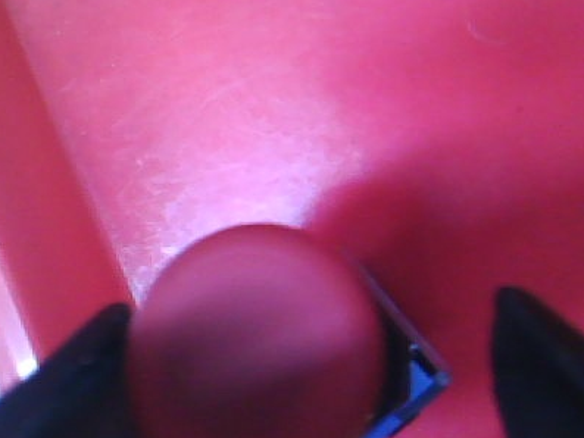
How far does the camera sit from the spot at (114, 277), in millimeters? Looks like 186 mm.
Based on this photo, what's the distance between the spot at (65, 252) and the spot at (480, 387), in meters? Looks like 0.10 m.
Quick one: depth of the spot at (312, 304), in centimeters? It's roughly 10 cm from the lens.
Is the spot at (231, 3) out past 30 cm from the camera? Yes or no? No.
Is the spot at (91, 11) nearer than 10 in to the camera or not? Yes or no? Yes.
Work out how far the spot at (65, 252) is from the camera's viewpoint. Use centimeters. 18 cm.
